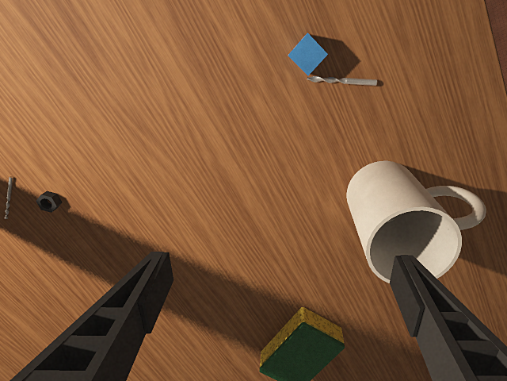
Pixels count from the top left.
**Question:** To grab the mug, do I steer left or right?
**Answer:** Right, judging by the image.

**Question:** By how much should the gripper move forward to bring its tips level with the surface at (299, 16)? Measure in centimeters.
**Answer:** 24.0 centimetres ahead.

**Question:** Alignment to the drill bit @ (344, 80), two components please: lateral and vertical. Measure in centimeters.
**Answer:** 5.6 centimetres to the right and 2.6 centimetres up to line up with the drill bit @ (344, 80).

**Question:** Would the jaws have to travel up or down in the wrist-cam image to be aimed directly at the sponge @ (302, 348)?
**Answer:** Down.

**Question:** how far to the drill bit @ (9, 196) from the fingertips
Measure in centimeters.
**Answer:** My estimate: 39.4 centimetres.

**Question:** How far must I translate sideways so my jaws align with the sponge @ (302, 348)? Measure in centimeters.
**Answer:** 2.2 centimetres to the right.

